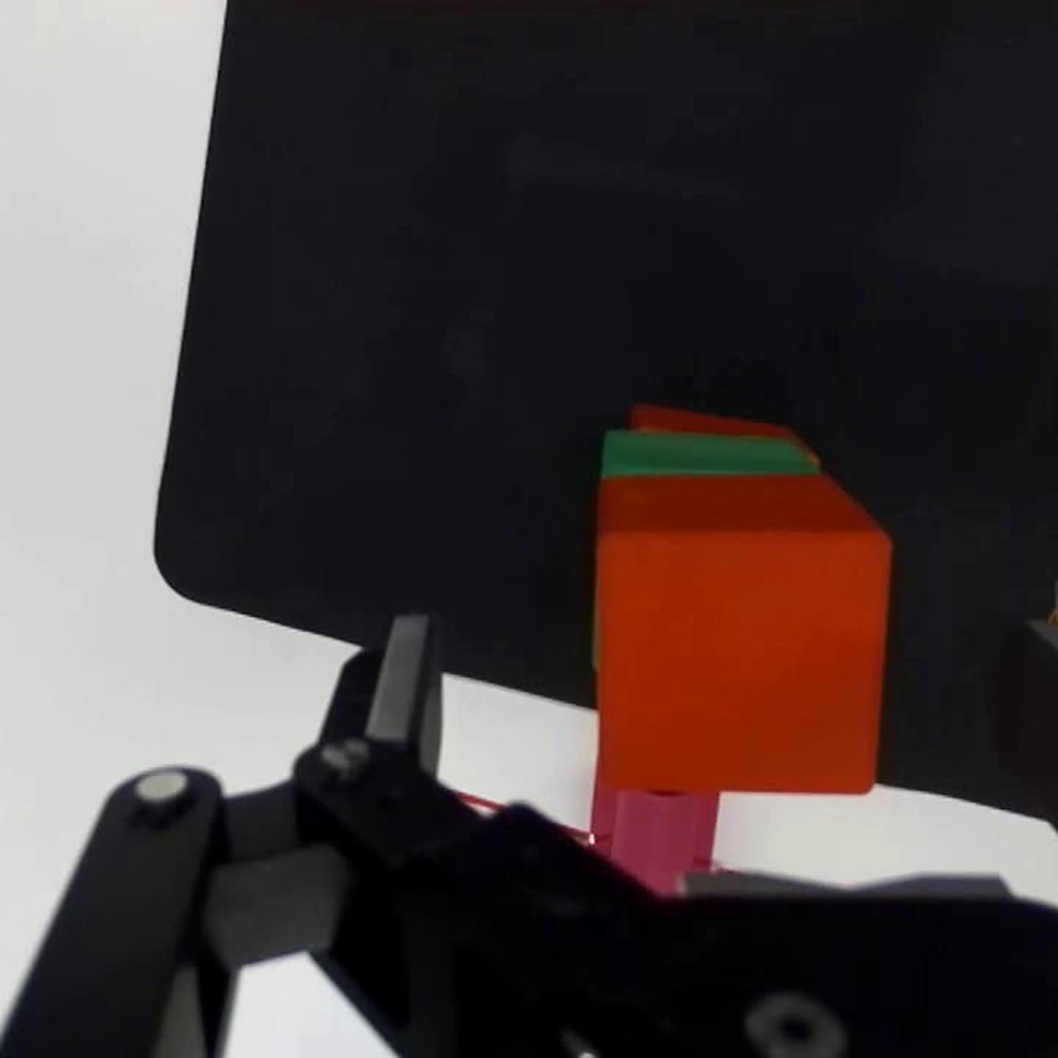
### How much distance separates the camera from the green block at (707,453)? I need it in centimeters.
The green block at (707,453) sits about 24.1 cm away.

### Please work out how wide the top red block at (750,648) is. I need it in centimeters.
About 4.9 cm.

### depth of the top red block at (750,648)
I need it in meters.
It's about 0.177 m away.

